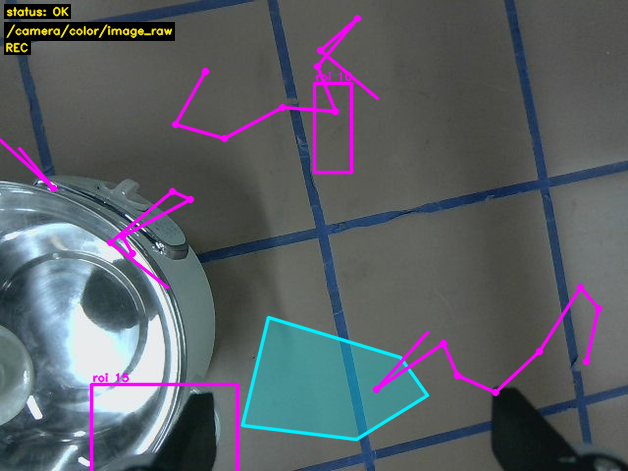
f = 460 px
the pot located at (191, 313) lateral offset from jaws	left 109 mm
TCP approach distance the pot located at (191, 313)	192 mm
